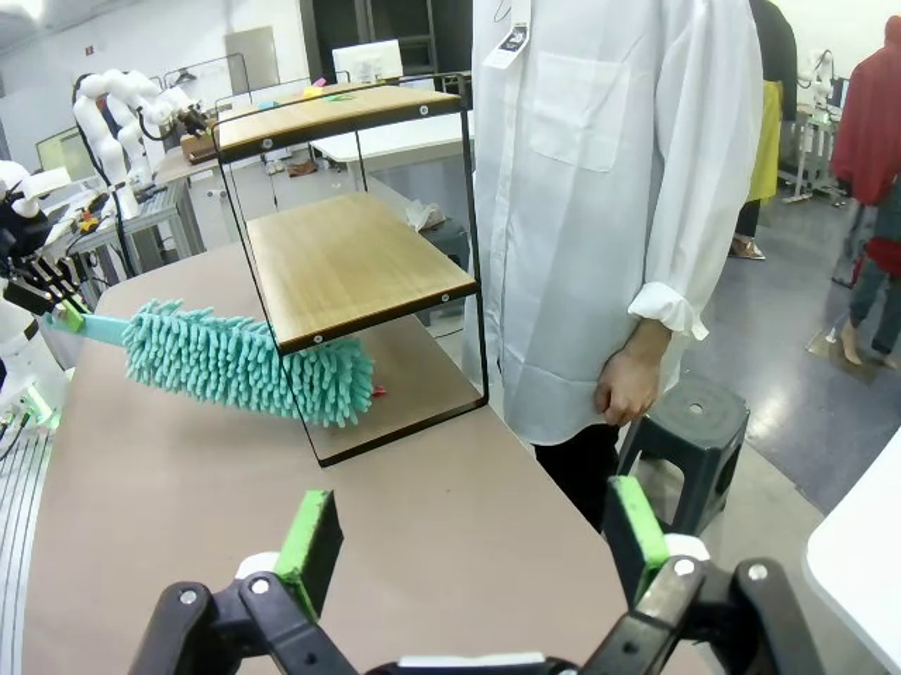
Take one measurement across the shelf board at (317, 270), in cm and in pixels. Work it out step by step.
True size: about 19.6 cm
Endpoints: (262, 289), (421, 237)
Size in the image = sqrt((421 - 262)^2 + (289 - 237)^2) = 167 px
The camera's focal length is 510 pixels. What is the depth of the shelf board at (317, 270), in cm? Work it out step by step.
Distance = focal length * true size / size in the image = 510 * 19.6 / 167 = 59.9 cm
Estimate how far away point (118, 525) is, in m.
0.466
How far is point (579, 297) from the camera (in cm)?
62.7
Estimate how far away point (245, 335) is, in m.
0.502
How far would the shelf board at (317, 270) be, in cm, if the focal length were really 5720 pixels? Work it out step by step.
Distance = focal length * true size / size in the image = 5720 * 19.6 / 167 = 671.3 cm
